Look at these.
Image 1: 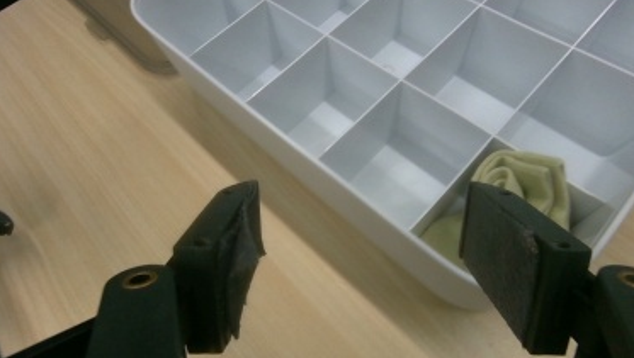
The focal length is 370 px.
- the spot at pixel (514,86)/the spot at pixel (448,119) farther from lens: spot at pixel (514,86)
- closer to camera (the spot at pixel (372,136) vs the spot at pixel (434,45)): spot at pixel (372,136)
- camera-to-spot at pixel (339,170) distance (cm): 23
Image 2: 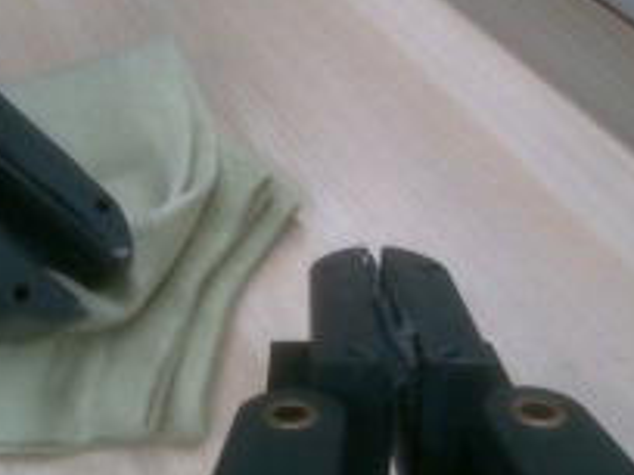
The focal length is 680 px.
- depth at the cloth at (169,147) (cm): 17
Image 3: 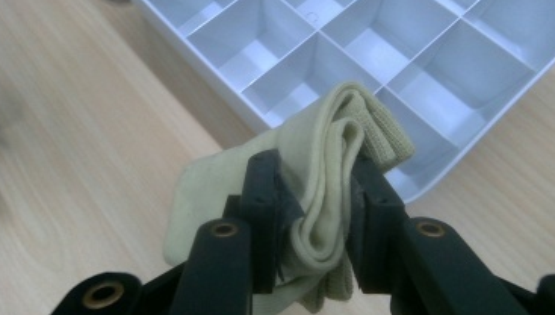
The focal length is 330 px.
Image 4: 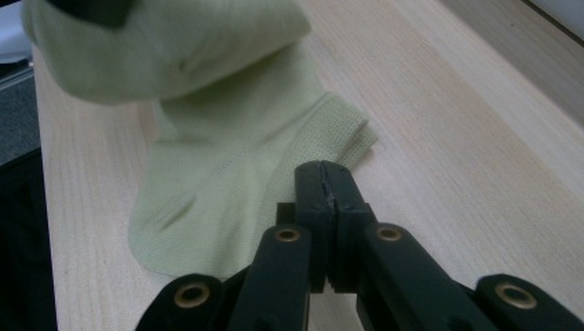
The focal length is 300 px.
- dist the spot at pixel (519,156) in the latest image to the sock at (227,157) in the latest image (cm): 12
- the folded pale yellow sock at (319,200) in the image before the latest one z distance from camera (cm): 8
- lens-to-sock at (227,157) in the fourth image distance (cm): 12
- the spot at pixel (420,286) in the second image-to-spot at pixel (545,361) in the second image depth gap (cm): 6
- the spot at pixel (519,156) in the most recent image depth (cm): 12
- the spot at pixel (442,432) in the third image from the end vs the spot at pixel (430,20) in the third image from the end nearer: spot at pixel (442,432) in the third image from the end
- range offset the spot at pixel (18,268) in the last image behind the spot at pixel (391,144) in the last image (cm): 7
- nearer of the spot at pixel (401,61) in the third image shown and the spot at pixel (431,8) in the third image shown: spot at pixel (431,8) in the third image shown
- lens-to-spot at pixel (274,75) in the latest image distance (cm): 14
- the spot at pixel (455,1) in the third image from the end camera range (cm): 20
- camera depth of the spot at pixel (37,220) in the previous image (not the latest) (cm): 27
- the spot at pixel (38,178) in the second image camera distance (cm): 13
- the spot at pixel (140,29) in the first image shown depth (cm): 36
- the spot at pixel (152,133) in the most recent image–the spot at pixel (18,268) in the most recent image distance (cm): 15
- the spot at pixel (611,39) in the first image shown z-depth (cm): 25
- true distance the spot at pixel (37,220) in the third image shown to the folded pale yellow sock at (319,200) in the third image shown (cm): 28
